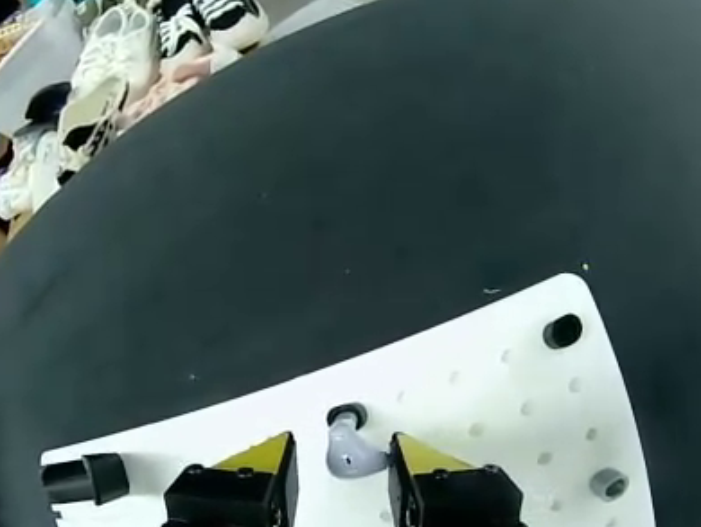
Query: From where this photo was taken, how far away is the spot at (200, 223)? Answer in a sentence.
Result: Its depth is about 6.9 inches.
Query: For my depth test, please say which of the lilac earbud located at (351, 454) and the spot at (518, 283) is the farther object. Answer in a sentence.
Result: It would be the spot at (518, 283).
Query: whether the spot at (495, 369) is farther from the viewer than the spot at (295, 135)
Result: No.
